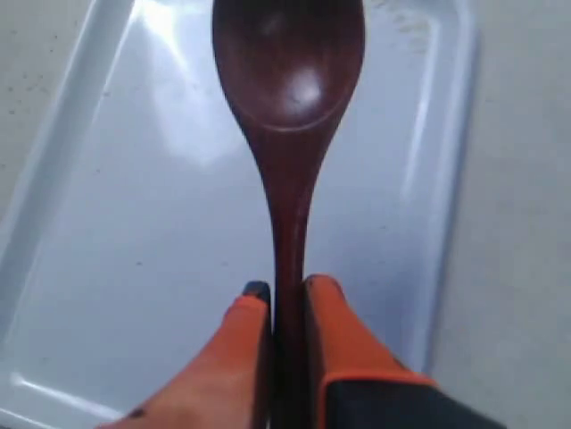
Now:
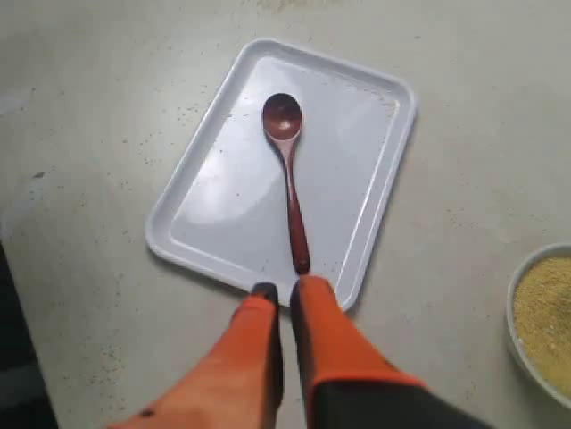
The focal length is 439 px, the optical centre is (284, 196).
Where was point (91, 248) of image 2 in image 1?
out of view
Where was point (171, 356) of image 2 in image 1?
out of view
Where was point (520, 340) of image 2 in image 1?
out of view
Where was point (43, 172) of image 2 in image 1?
out of view
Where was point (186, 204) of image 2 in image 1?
[36, 268]
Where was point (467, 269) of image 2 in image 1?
out of view
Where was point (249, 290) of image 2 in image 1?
on the gripper
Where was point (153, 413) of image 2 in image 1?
on the gripper
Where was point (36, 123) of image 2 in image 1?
out of view
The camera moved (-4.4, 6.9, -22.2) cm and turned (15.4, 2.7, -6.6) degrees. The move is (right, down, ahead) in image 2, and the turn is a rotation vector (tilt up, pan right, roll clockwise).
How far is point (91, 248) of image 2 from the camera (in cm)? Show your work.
Match in image 1: out of view, so can't triangulate
Estimated depth ≈ 39.7 cm
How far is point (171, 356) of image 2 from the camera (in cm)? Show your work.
Match in image 1: out of view, so can't triangulate
Estimated depth ≈ 35.8 cm
